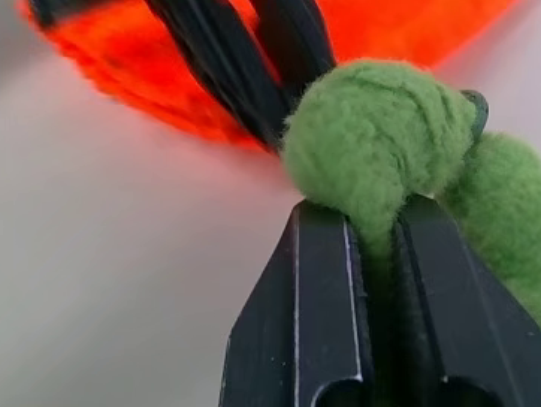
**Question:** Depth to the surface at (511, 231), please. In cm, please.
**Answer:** 9.5 cm

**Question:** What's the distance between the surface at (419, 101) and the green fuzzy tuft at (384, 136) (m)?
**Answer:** 0.009 m

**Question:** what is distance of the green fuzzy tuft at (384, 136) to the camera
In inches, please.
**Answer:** 3.4 in

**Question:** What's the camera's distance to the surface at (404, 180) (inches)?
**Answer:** 3.4 in

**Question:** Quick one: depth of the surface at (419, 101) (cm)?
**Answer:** 9.0 cm

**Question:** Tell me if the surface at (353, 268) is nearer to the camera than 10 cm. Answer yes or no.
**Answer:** Yes

